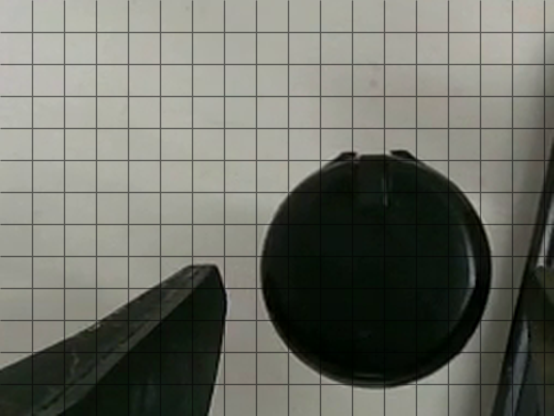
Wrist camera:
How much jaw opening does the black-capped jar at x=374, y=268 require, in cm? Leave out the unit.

4.0

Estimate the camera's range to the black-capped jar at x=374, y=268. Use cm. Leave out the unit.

14.7

